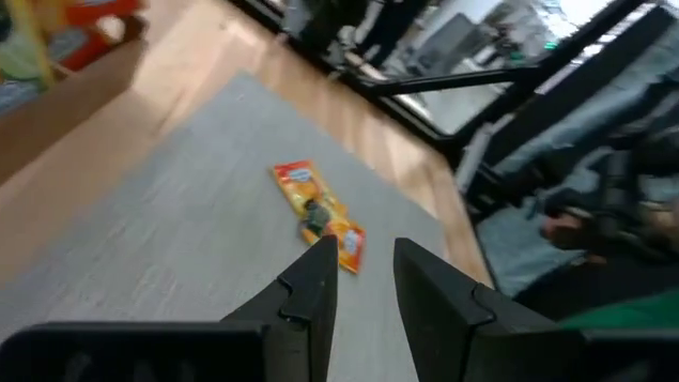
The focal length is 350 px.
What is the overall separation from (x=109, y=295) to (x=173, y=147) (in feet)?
0.46

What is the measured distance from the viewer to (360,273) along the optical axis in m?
0.35

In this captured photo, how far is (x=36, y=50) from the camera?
201mm

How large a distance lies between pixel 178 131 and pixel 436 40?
12.027 ft

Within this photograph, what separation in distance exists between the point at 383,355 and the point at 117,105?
0.31 m

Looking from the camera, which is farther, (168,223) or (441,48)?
(441,48)

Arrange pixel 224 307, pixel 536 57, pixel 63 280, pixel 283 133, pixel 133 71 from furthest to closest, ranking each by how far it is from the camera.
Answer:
pixel 536 57 → pixel 283 133 → pixel 133 71 → pixel 224 307 → pixel 63 280

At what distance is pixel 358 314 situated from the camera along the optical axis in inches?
12.43

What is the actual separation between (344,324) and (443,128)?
1.849ft

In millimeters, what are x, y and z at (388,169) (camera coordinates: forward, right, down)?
(540, 77, -33)

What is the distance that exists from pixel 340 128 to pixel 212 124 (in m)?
0.22

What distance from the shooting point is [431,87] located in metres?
0.64

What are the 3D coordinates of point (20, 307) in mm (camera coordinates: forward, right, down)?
(173, -160, 59)

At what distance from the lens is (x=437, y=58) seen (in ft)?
11.62

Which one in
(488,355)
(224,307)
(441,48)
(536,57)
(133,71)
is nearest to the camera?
(488,355)

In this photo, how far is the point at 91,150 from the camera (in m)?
0.25

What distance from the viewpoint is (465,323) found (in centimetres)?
6.0

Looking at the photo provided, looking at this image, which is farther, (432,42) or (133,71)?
(432,42)

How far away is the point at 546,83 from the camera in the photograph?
24.80 inches

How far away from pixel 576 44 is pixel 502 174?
1.152 feet

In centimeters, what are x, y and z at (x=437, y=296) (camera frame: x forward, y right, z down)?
(7.2, 2.0, 2.2)

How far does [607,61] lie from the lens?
2.15 meters

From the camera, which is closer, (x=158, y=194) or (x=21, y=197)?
(x=21, y=197)
